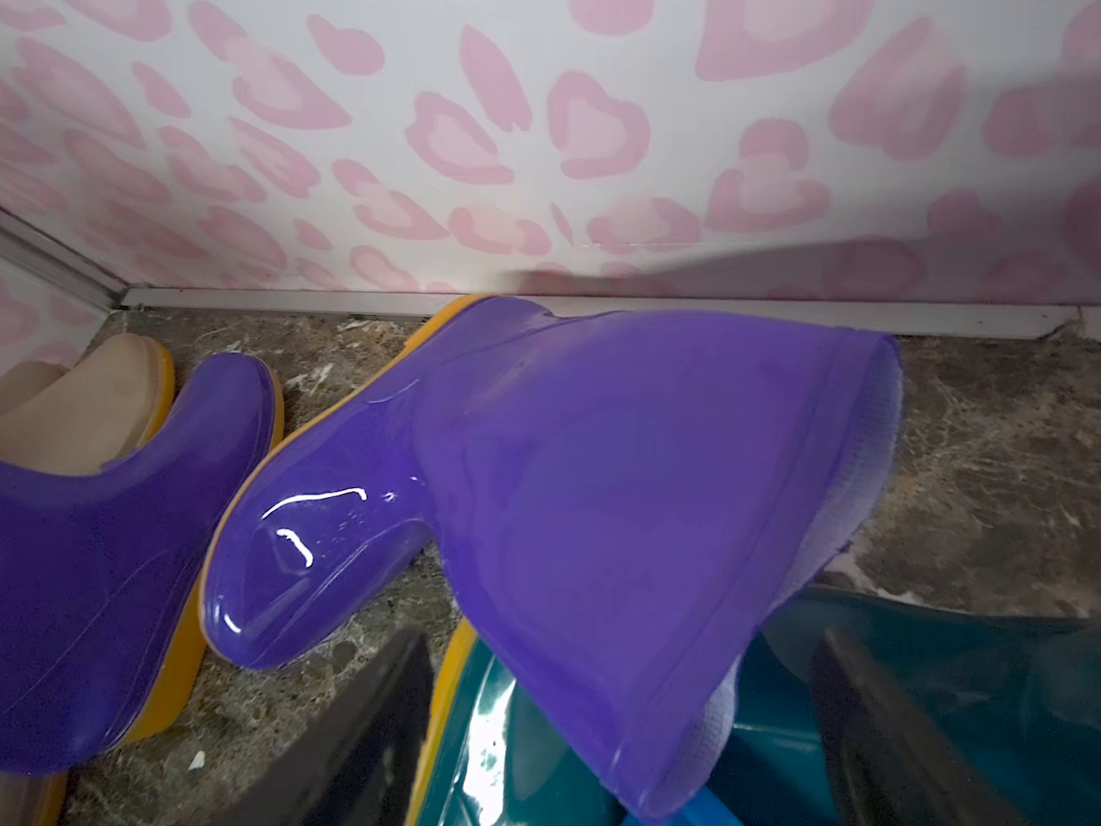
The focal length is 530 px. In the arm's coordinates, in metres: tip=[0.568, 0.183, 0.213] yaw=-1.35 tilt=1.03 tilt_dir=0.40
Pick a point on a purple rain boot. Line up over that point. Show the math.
Purple rain boot: pixel (640, 469)
Spot straight below the gripper: (681, 671)
Offset right in the image ~ -0.011 m
Offset up in the image ~ 0.056 m
Image right, in the arm's axes = (cos(yaw), sin(yaw)) = (cos(-1.35), sin(-1.35)) = (0.219, -0.976)
Image up, in the arm's axes = (-sin(yaw), cos(yaw)) = (0.976, 0.219)
Move = offset right * image right + offset up * image up = -0.011 * (0.219, -0.976) + 0.056 * (0.976, 0.219) = (0.052, 0.023) m
Goal = tip + move = (0.568, 0.183) + (0.052, 0.023) = (0.620, 0.206) m
Distance to move = sqrt(0.052**2 + 0.023**2) = 0.057 m
Lined up already (within 0.02 m)? 0.057 >= 0.02, so no
